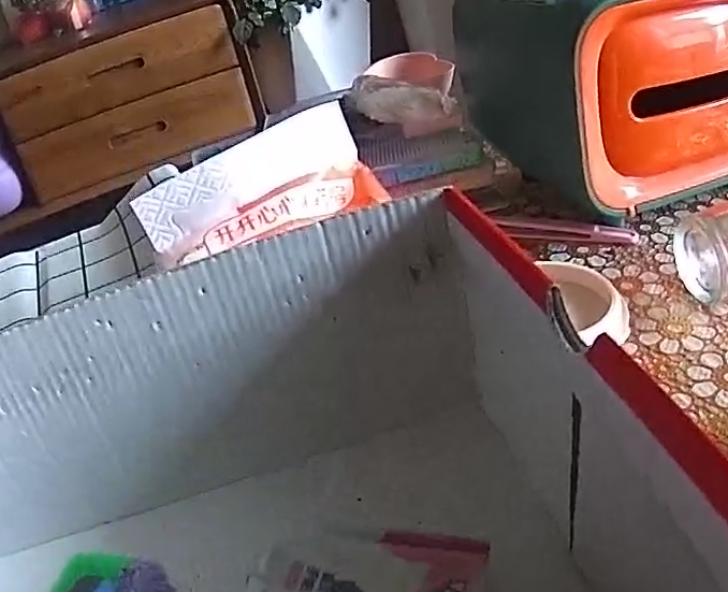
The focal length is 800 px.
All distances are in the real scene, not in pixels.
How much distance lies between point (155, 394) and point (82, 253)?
1.003 feet

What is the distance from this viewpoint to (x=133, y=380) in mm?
306

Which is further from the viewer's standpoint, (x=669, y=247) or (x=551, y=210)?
(x=551, y=210)

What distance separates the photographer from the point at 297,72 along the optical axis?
167.3 cm

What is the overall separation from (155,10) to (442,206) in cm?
144.6

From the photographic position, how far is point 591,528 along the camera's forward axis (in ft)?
0.821

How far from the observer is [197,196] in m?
0.390

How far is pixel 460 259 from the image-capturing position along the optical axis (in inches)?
12.49

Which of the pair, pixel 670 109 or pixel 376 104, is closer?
pixel 670 109

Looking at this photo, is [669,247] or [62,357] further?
[669,247]

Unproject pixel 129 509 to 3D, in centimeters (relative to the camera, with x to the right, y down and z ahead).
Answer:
(-10.2, 9.3, 33.1)

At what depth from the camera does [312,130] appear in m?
0.413

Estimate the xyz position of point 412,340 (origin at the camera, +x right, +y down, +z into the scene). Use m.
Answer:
(0.020, 0.018, 0.334)

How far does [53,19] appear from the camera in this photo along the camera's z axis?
5.143ft

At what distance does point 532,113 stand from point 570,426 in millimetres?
254

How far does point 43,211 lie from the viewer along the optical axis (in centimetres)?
159.3

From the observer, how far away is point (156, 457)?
0.323 meters

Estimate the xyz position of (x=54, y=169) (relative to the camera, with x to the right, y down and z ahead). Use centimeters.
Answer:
(-63.4, -27.8, 157.4)

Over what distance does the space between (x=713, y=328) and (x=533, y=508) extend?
0.155 meters

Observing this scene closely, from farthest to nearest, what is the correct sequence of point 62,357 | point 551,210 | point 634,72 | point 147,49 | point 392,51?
1. point 392,51
2. point 147,49
3. point 551,210
4. point 634,72
5. point 62,357

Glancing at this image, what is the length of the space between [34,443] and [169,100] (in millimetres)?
1398

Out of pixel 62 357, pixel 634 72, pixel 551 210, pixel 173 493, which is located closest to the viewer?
pixel 62 357

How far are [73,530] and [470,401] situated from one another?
0.187 meters
